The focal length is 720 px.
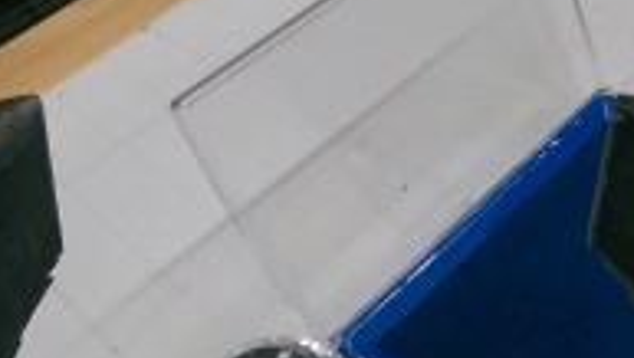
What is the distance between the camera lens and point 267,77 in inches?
7.24

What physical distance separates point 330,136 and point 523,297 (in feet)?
0.235

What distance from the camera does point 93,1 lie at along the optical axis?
435 mm

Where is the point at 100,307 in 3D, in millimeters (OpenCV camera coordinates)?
(-77, 45, 248)

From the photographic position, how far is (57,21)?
1.402ft

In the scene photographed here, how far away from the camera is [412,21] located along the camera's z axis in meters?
0.210

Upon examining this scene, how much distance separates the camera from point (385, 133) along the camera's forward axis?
0.759 feet

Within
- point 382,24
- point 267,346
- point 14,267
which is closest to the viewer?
point 14,267

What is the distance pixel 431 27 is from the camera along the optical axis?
21.6 centimetres

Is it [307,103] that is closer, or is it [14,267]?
[14,267]

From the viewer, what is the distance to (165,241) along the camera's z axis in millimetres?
263

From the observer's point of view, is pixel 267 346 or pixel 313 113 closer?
pixel 267 346

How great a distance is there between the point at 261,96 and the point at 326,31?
0.026 meters

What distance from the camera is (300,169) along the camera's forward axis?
8.03 inches

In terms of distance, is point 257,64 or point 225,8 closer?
point 257,64

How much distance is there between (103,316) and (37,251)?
0.520ft

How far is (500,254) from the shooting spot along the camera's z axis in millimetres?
215

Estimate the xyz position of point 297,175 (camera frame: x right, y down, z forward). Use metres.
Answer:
(-0.006, -0.001, 0.205)

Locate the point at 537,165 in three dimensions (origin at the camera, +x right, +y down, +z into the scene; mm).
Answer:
(71, -4, 235)

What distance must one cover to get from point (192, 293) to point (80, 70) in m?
0.160

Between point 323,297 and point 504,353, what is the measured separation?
64 millimetres

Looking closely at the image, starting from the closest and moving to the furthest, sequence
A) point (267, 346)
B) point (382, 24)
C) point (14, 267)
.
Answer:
point (14, 267) → point (267, 346) → point (382, 24)

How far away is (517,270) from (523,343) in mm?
24
